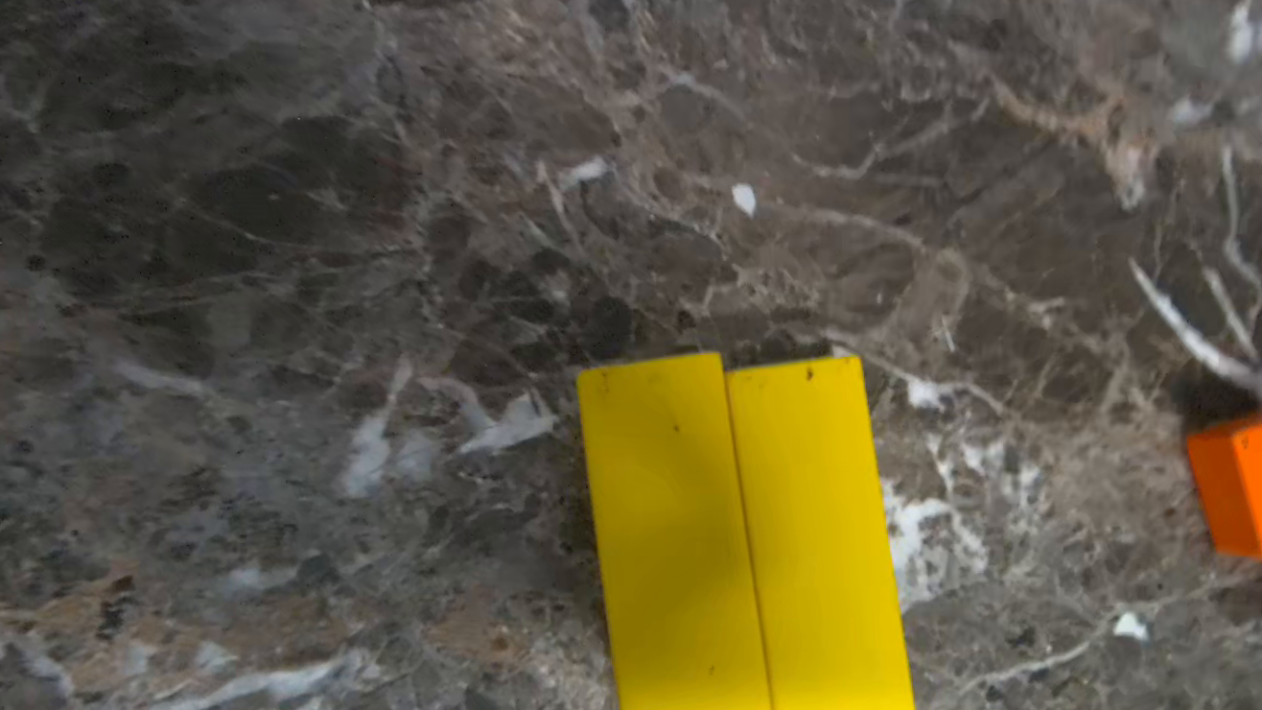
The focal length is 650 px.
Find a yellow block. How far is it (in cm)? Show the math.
Location: (653, 408)
Endpoints: (608, 623), (756, 602)
Size in pixels = sqrt((756 - 608)**2 + (623 - 602)**2) = 149 px
True size ~ 2.9 cm
Depth = focal length * true size / size in pixels = 650 * 2.9 / 149 = 12.7 cm
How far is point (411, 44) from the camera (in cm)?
14.2
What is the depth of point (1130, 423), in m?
0.164
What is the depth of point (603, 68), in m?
0.149
